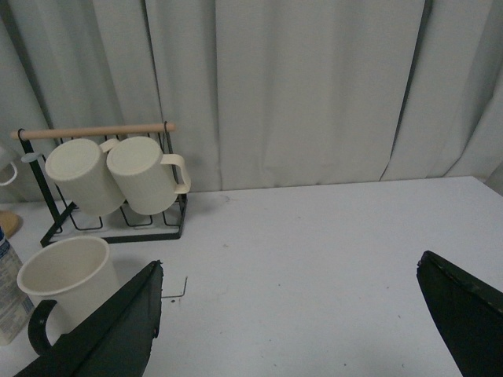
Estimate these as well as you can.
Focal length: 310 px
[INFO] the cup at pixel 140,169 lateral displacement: left 15.9 centimeters
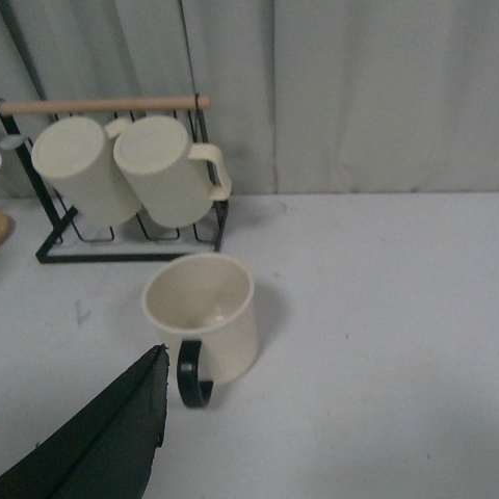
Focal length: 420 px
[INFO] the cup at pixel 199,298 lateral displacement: left 9.7 centimeters
